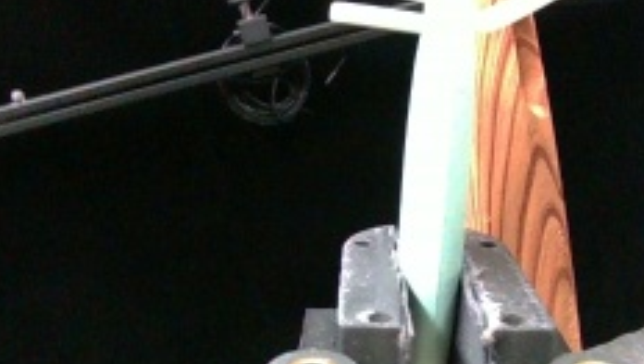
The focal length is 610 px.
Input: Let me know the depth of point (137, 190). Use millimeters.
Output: 1001 millimeters
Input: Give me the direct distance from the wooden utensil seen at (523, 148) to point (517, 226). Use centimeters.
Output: 1.1 centimeters
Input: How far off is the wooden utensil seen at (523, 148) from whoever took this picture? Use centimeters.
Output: 8.6 centimeters
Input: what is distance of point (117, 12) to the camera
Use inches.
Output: 36.1 inches
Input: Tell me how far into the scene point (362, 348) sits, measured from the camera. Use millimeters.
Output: 77 millimeters
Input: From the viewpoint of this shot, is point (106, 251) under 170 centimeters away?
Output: yep
